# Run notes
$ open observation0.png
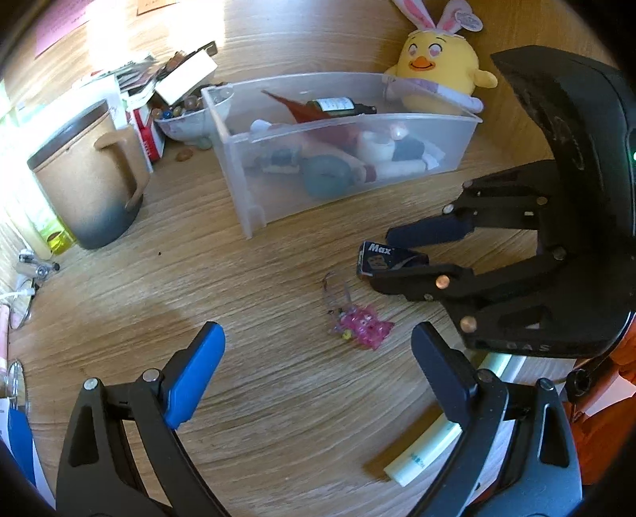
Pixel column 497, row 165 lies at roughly 27.5cm from the camera.
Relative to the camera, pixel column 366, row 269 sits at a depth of 14.9cm.
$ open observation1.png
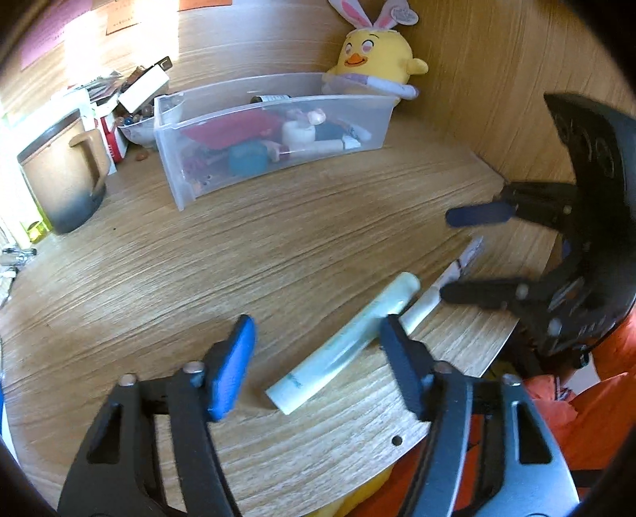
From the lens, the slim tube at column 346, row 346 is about 11.2cm away.
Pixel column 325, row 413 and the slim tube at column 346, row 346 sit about 3.6cm from each other.
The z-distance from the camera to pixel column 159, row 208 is 18.7cm.
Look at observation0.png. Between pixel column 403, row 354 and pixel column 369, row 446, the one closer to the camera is pixel column 369, row 446.
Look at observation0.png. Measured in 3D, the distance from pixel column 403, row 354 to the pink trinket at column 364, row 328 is 2.8cm.
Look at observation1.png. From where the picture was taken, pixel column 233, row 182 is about 20.6cm away.
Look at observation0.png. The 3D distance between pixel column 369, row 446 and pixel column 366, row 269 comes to 10.4cm.
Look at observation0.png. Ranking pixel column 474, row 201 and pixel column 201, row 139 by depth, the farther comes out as pixel column 201, row 139.
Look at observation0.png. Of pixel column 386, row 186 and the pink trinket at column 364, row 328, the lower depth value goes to the pink trinket at column 364, row 328.
